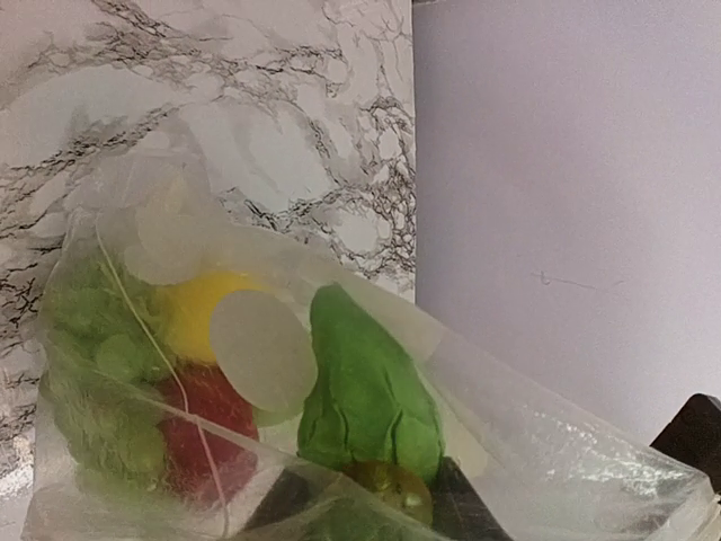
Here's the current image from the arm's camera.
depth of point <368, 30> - 38 centimetres.
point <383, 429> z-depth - 7 centimetres.
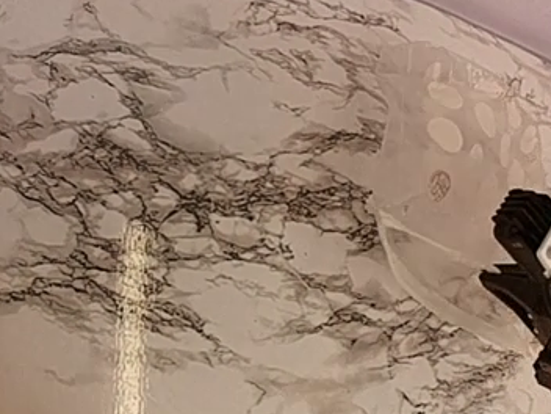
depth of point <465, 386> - 42 centimetres.
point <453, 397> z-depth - 41 centimetres.
